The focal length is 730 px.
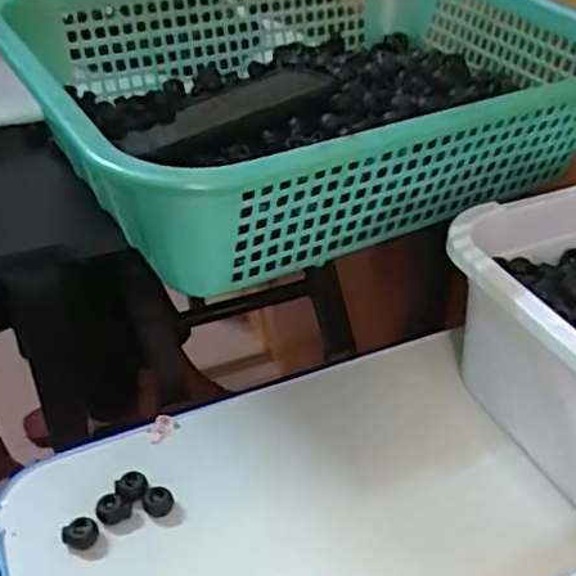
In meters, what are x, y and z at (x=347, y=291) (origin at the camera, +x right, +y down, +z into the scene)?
(0.066, 0.004, 0.800)

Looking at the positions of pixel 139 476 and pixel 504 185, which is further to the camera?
pixel 504 185

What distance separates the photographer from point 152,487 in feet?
1.417

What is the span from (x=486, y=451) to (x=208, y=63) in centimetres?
37.6

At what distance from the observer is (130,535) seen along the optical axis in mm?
416

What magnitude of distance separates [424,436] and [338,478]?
6.9cm

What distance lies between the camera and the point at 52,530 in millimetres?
412

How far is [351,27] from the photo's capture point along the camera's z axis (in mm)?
653

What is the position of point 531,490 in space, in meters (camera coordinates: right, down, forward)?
(0.154, 0.128, 0.448)

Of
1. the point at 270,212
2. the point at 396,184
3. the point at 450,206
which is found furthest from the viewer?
the point at 450,206

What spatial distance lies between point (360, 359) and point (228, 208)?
212mm

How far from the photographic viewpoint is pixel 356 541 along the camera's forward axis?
40.6 cm

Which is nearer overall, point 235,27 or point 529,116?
point 529,116

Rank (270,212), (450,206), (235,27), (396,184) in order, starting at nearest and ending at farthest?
(270,212)
(396,184)
(450,206)
(235,27)

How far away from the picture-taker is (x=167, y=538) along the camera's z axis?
414 mm

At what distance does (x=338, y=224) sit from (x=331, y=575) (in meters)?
0.199

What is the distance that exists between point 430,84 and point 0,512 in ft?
1.353

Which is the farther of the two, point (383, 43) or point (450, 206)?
point (383, 43)

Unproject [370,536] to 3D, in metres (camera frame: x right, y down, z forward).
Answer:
(0.048, 0.143, 0.409)

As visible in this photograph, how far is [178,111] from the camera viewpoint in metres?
0.587

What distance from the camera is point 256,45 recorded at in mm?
627

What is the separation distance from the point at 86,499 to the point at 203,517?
0.228 feet

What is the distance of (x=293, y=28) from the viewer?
63.0 cm
